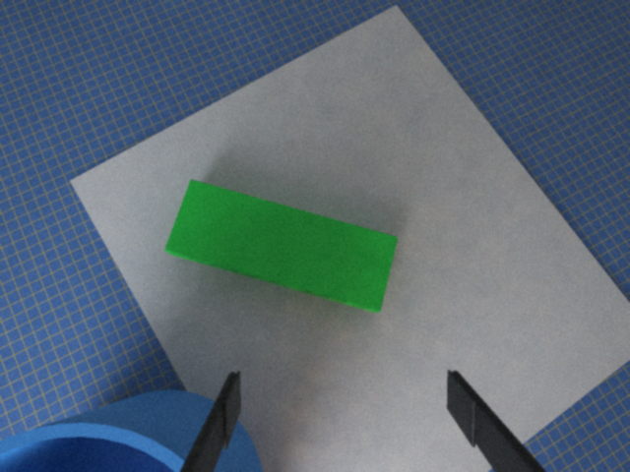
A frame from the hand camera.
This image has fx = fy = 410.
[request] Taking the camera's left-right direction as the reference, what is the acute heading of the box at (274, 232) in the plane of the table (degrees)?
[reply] 16
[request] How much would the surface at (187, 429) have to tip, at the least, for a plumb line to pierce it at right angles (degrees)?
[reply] 88
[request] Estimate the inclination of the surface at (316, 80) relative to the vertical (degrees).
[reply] 90
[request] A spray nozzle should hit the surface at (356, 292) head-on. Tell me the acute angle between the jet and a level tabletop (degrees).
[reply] 90
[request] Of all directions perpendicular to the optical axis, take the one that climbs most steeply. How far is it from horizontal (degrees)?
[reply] 13
